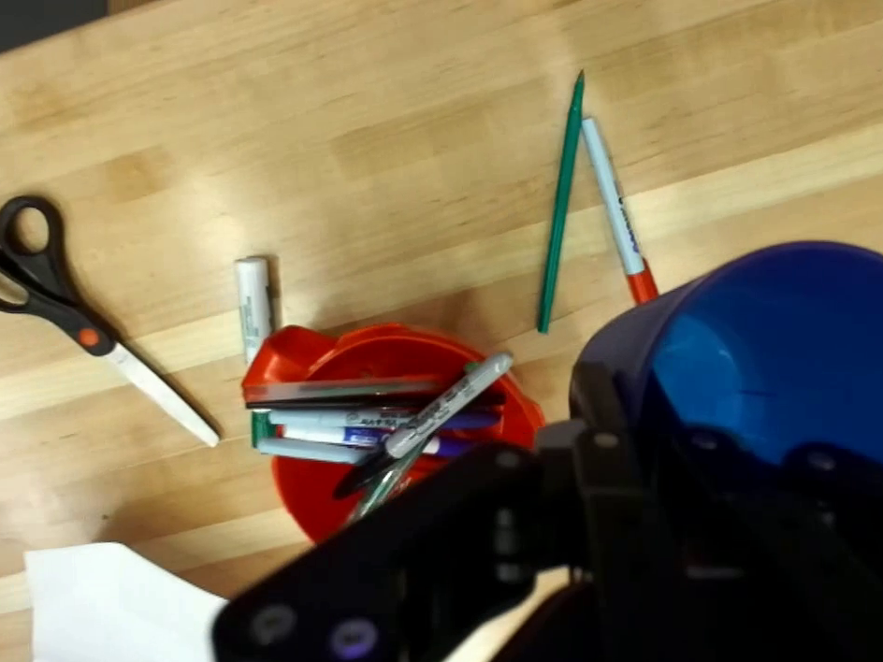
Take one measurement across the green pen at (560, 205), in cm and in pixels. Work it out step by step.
Physical span ≈ 14.7 cm
Endpoints: (541, 332), (582, 70)
Apparent span = √((582 − 541)² + (332 − 70)²) = 265 px
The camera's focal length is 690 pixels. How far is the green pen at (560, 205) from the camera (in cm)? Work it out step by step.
Depth = focal length × physical span ÷ apparent span = 690 × 14.7 ÷ 265 = 38.3 cm
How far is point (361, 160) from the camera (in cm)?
39.4
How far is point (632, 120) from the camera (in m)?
0.38
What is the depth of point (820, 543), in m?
0.09
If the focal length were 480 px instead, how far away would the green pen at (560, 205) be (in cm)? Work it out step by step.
Depth = focal length × physical span ÷ apparent span = 480 × 14.7 ÷ 265 = 26.6 cm
